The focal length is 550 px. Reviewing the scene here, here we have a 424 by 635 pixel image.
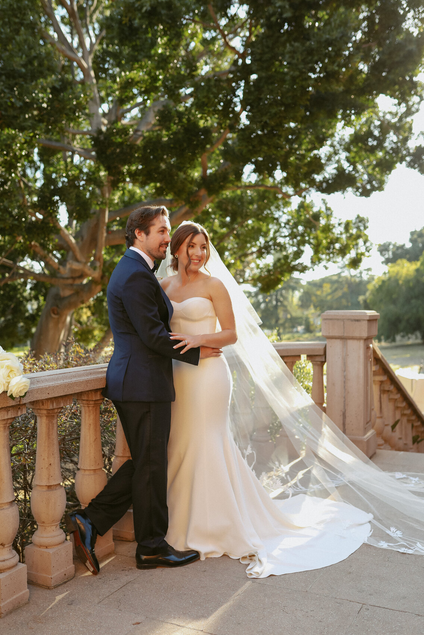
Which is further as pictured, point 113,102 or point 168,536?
point 113,102

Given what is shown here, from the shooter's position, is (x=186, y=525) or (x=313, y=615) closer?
(x=313, y=615)

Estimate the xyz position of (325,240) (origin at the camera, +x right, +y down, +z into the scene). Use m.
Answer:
(2.96, -2.01, 14.37)

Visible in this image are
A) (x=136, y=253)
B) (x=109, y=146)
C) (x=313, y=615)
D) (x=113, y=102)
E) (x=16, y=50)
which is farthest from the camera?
(x=113, y=102)

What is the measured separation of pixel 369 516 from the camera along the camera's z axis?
3861 mm

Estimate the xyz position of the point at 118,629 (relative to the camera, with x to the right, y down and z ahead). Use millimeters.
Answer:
(-442, 1473, 2579)

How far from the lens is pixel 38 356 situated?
6.73 metres

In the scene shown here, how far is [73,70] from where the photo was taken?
508 inches

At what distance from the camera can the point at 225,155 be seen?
11.1m

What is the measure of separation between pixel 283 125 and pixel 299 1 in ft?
6.01

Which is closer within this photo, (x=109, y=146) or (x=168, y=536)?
(x=168, y=536)

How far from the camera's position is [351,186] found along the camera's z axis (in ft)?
41.8

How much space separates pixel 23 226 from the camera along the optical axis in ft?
31.0

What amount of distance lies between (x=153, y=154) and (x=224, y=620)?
29.2 feet

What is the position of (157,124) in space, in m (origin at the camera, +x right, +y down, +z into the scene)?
(-1.07, -3.76, 10.69)

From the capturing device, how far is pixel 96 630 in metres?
2.58

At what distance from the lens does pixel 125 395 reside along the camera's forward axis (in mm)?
3163

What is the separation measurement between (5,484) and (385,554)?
231cm

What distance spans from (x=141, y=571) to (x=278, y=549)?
2.80 ft

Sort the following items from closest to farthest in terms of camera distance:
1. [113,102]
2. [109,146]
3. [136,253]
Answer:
[136,253] < [109,146] < [113,102]

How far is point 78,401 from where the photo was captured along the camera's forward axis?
3384 mm

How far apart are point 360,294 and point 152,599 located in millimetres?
74041

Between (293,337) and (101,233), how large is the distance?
5389 centimetres
